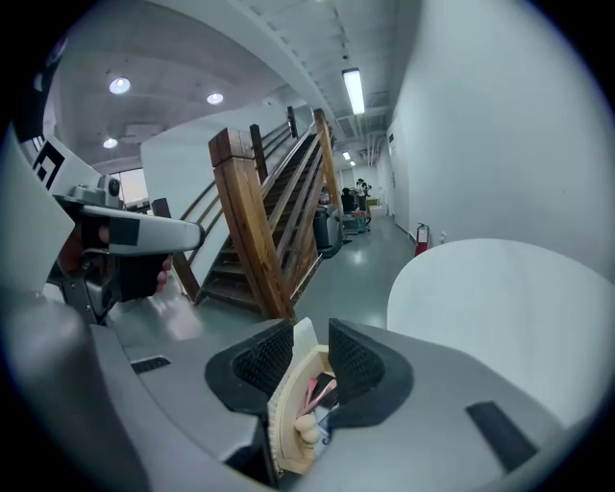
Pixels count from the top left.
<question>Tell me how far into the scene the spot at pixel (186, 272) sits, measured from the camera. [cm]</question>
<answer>149.7 centimeters, roughly.</answer>
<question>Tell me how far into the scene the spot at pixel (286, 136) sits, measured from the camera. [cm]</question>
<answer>384.6 centimeters, roughly.</answer>
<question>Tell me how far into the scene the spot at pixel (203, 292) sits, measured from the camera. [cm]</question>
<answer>161.8 centimeters, roughly.</answer>
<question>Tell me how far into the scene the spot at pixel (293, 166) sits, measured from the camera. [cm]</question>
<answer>144.6 centimeters, roughly.</answer>
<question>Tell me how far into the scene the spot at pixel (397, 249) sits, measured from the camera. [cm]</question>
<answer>204.4 centimeters, roughly.</answer>
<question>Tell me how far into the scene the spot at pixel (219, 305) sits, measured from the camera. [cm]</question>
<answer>148.2 centimeters, roughly.</answer>
